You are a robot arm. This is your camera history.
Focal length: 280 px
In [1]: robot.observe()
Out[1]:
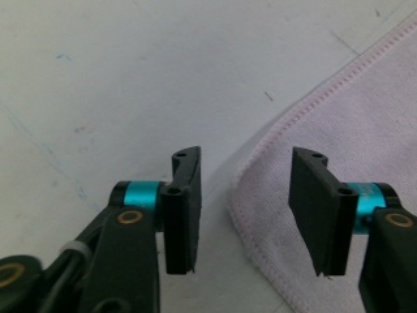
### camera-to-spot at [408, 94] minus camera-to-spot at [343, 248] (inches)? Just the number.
2.1

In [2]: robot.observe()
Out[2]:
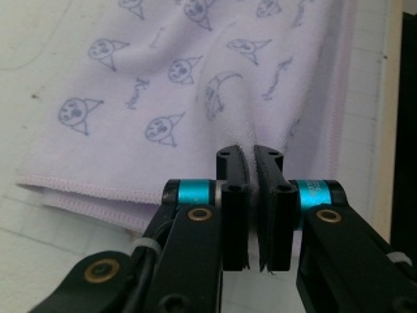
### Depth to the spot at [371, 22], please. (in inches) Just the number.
8.8

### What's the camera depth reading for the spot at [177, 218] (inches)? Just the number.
2.8

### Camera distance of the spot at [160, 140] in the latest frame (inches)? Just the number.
7.3

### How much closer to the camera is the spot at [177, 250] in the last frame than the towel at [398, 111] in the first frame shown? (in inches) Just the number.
2.5

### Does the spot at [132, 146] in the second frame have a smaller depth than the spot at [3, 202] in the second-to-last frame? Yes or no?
No.

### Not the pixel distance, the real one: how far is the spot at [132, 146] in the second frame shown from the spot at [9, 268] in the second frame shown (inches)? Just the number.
4.3

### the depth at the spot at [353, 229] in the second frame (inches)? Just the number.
2.6

